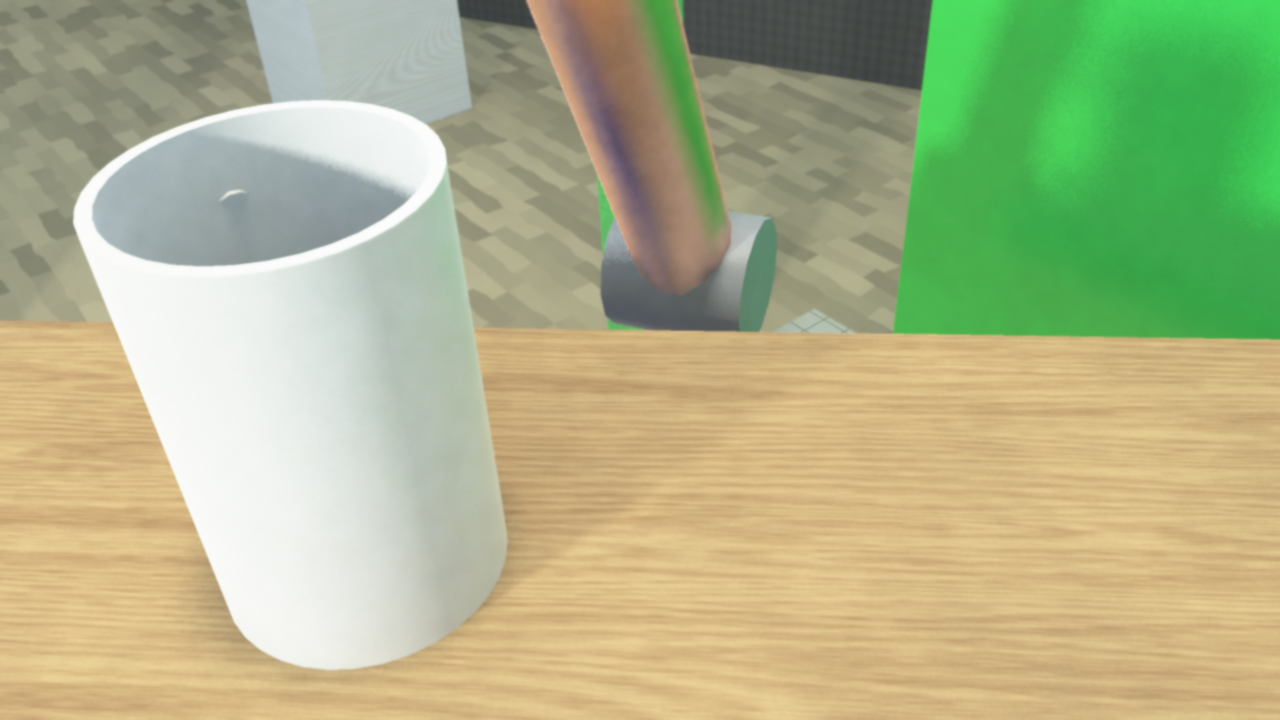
Report the depth value at the mug at (309, 369).
Roughly 20.4 cm
Report the depth value at the spot at (439, 4).
Roughly 272.5 cm
Report the depth value at the spot at (761, 295).
Roughly 51.2 cm
Report the depth value at the spot at (607, 301).
Roughly 50.2 cm
